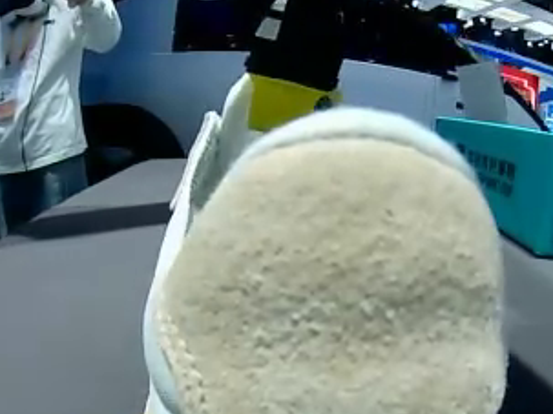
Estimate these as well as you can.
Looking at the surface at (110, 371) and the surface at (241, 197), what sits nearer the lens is the surface at (241, 197).
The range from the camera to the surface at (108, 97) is 2.569 meters.
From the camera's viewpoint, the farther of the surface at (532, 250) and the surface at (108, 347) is the surface at (532, 250).
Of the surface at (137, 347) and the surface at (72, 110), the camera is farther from the surface at (72, 110).
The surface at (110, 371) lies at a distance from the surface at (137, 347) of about 0.025 meters.
